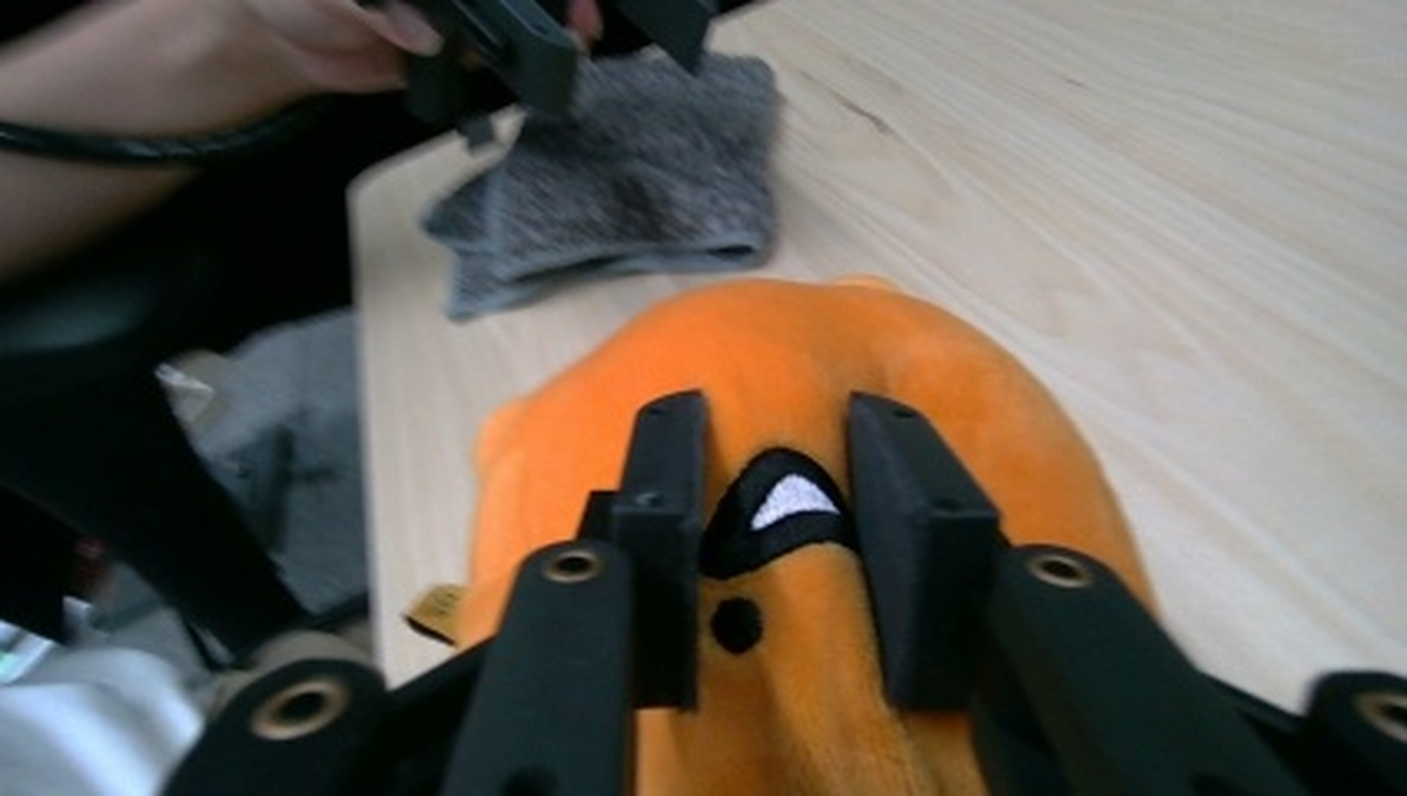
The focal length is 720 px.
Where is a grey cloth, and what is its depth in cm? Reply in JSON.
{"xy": [622, 190], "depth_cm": 30.0}
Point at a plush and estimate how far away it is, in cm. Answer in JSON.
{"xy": [774, 343], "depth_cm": 9.7}
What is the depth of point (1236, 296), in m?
0.225
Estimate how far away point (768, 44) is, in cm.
43.3
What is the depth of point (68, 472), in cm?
34.9
